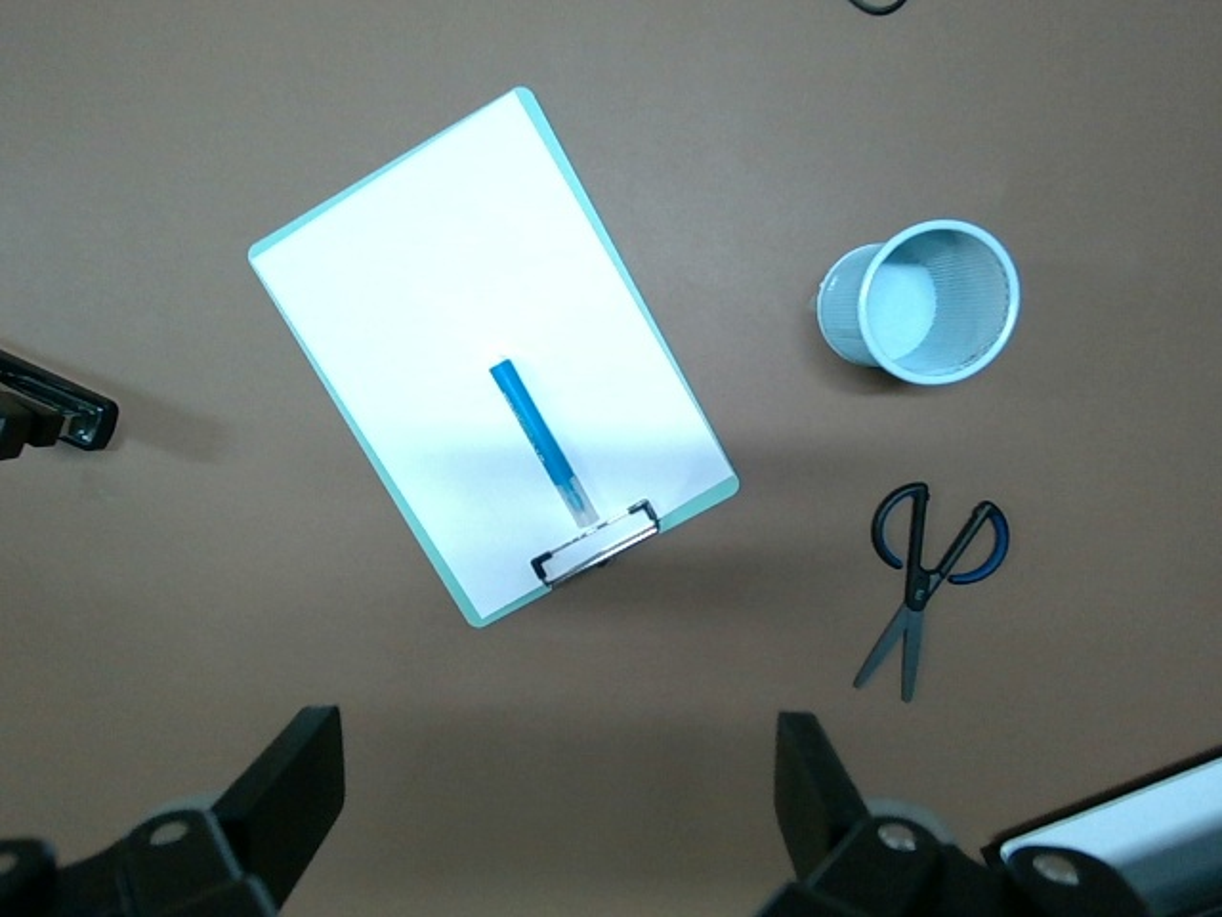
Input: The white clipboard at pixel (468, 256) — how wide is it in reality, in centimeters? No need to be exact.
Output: 22 cm
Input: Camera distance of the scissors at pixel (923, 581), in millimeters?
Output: 528 mm
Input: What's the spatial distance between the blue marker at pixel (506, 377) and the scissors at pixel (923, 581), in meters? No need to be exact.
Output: 0.33 m
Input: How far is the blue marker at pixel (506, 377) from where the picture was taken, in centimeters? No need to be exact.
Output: 50 cm
